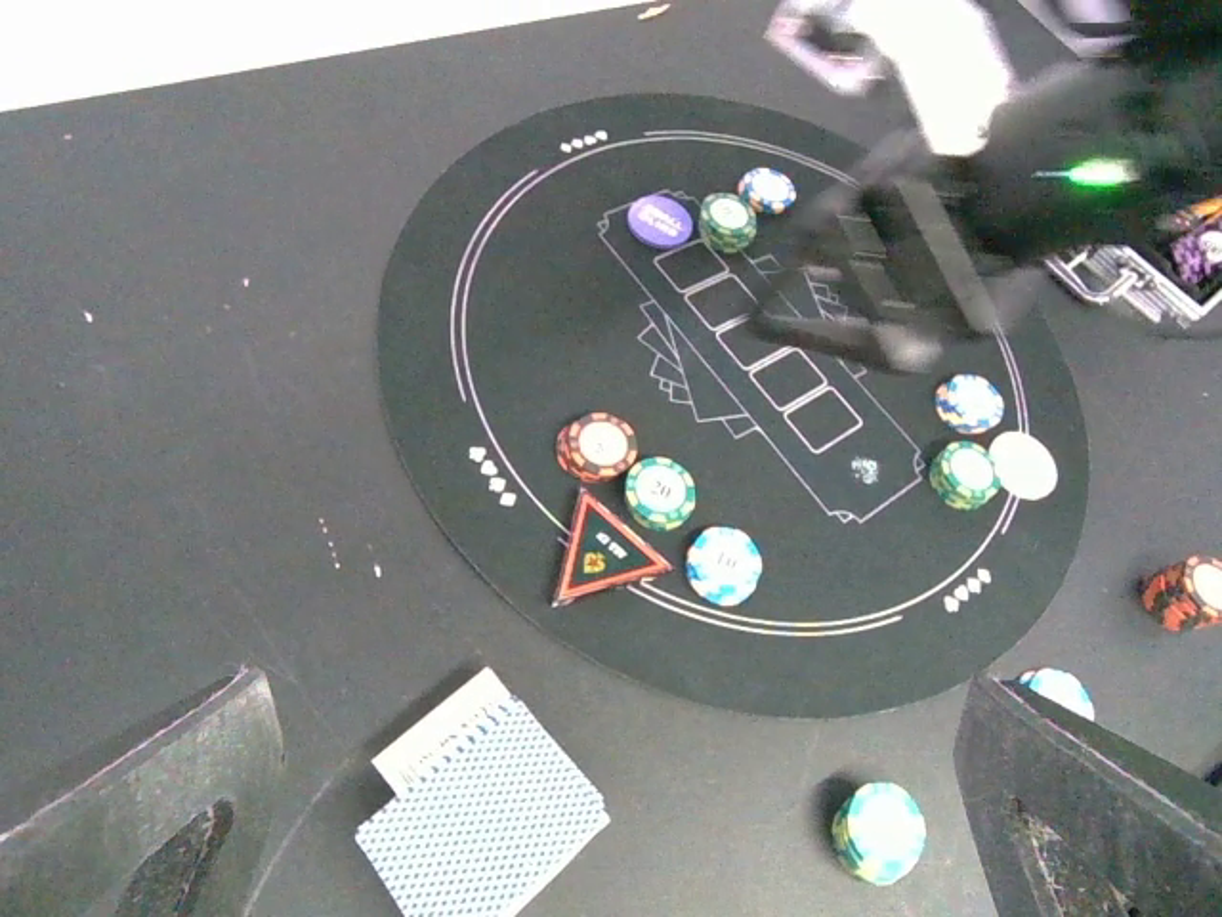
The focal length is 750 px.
**Looking from the bottom of the picture upward, is the purple chip at [663, 218] seen earlier than the green chip at [663, 490]?**
No.

**If the image were spun a whole turn in its own plane, would the green chip at [663, 490] lie to the right or left of the white button at [1022, 465]?**
Left.

**If I tell someone standing where the camera is to look left of the white button at [1022, 465] to find the green chip at [663, 490], is that correct advice?**
Yes.

